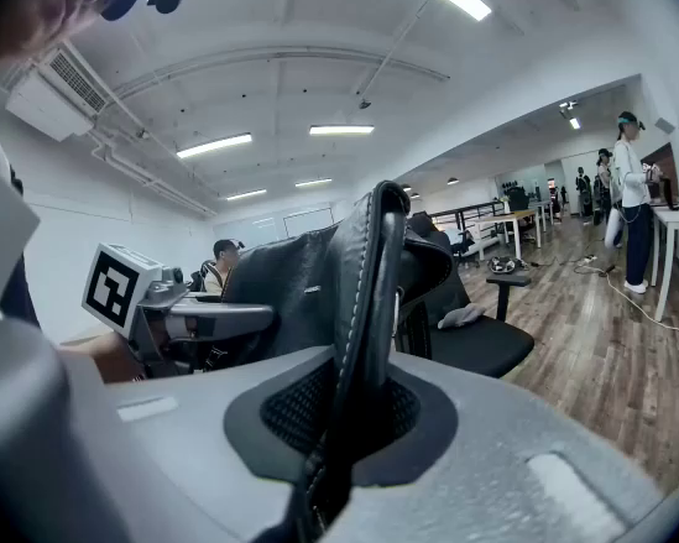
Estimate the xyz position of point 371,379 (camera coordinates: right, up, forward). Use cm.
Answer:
(1.6, -5.4, 8.6)

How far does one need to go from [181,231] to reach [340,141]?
16.508 feet

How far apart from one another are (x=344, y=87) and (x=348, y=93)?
0.197 metres

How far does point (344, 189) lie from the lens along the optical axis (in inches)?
235.85

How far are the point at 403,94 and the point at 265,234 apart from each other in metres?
5.361

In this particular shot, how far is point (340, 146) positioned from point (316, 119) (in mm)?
1612

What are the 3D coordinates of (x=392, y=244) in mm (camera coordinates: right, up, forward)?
(28, 14, 95)

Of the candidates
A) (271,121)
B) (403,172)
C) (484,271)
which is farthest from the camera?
(403,172)

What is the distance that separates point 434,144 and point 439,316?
3.605 meters

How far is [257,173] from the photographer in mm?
5384

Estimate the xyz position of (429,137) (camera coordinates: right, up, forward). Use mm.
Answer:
(1812, 2669, 2971)

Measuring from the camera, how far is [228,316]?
6.38 inches

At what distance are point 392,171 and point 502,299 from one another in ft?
15.379

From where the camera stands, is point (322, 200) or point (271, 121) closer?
point (271, 121)

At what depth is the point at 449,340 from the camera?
775 mm

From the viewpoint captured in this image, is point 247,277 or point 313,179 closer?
point 247,277

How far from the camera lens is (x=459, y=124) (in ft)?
7.484

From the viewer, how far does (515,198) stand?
253.9cm

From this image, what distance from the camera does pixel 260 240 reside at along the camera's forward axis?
5.787 m

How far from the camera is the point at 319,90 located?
8.155 ft

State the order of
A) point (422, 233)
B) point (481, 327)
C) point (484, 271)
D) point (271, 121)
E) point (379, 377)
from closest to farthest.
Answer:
1. point (379, 377)
2. point (481, 327)
3. point (422, 233)
4. point (484, 271)
5. point (271, 121)

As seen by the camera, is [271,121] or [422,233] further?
[271,121]

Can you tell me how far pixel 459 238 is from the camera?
2607 mm
